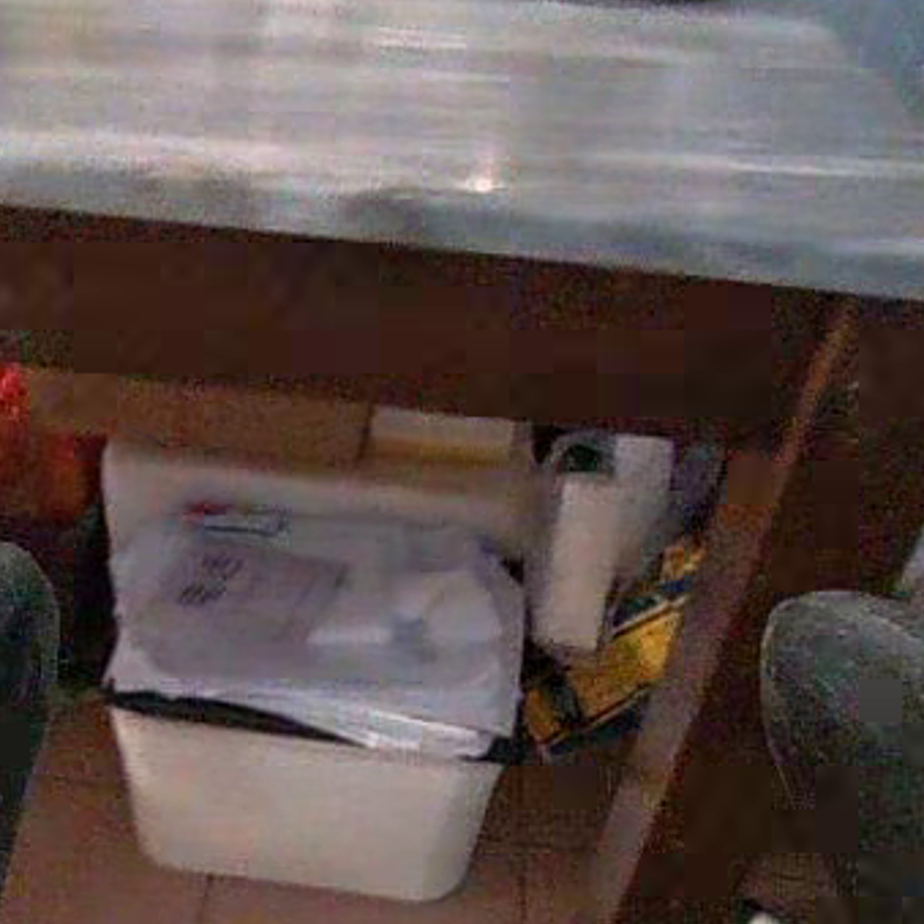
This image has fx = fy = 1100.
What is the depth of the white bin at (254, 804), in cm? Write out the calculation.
Actual span ≈ 29.8 cm
Edges: (129, 786), (474, 836)
Span in the image = sqrt((474 - 129)^2 + (836 - 786)^2) = 349 px
Depth = focal length * actual span / span in the image = 1100 * 29.8 / 349 = 93.9 cm
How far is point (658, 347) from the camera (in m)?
0.387
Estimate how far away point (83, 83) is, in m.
0.433
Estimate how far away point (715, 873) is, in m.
0.583
